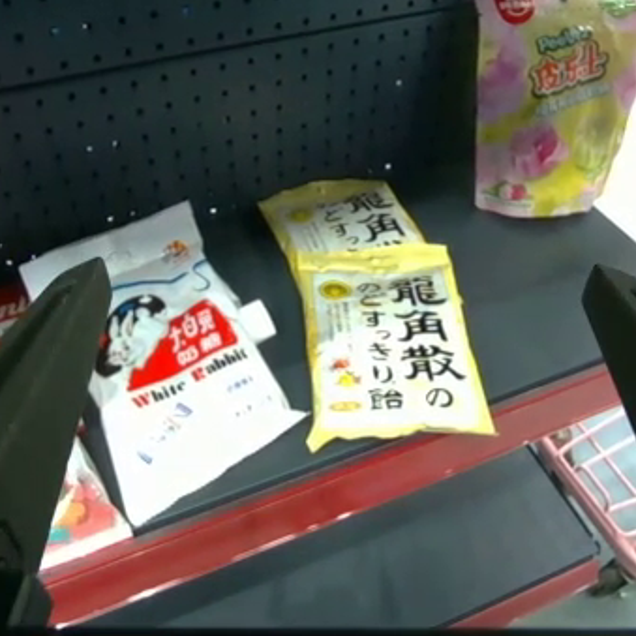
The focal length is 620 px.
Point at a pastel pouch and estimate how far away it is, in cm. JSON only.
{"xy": [565, 36], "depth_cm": 54.3}
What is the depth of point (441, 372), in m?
0.456
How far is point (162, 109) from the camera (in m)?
0.513
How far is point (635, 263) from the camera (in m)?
0.574
